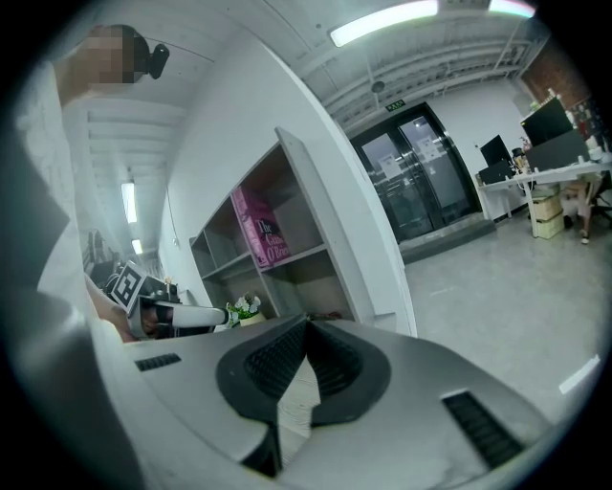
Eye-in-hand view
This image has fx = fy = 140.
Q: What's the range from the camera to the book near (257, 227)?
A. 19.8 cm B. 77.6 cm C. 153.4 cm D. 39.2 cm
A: D
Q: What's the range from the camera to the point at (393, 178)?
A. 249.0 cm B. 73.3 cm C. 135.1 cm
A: A
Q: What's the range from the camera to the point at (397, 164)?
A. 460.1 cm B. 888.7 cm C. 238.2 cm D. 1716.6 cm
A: C
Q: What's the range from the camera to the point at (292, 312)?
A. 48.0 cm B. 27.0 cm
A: A
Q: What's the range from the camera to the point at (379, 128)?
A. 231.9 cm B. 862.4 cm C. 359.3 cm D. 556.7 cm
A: A
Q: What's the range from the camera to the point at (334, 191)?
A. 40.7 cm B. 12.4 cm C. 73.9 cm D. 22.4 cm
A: A
